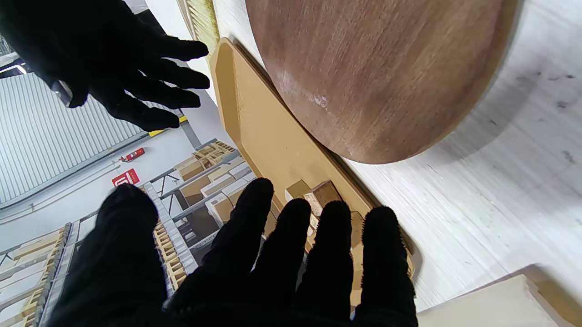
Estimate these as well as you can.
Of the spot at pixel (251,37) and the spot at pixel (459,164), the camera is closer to the spot at pixel (459,164).
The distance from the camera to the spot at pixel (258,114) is 0.372m.
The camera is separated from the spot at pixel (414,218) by 0.214m.
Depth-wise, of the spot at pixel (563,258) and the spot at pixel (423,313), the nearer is the spot at pixel (563,258).
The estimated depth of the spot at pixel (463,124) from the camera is 0.143m.
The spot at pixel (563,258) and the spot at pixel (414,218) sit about 0.092m from each other.
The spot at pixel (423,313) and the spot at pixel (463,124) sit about 0.230m from each other.
